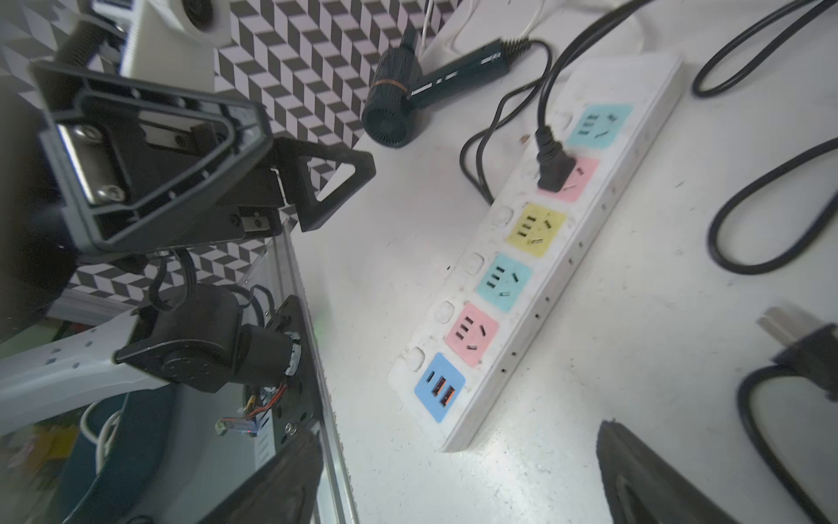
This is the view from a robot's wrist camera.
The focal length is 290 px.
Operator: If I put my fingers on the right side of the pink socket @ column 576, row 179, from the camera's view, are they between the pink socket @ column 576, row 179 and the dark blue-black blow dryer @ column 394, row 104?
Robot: no
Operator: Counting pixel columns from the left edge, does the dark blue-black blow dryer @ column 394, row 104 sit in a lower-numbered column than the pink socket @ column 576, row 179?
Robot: yes
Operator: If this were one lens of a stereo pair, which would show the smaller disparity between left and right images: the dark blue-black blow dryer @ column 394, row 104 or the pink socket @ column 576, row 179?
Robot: the dark blue-black blow dryer
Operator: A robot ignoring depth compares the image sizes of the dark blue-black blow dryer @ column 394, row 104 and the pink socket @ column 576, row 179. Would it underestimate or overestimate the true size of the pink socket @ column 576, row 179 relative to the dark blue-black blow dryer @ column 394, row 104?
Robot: overestimate
